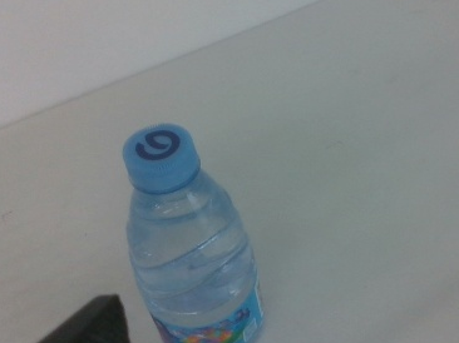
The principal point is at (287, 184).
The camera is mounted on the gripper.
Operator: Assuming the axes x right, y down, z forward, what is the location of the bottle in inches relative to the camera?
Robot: (-1.8, 1.7, 10.9)
